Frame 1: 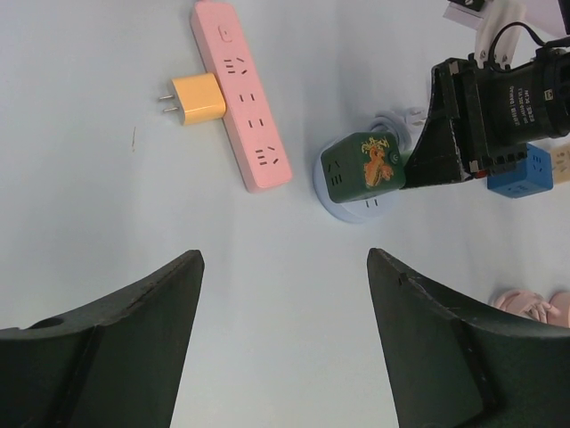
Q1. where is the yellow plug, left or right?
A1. Left.

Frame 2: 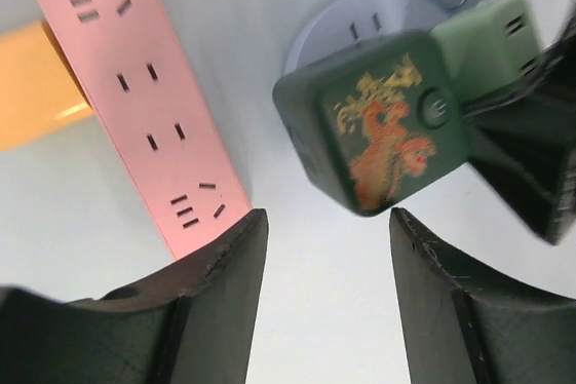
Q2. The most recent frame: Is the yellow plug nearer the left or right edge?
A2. Left.

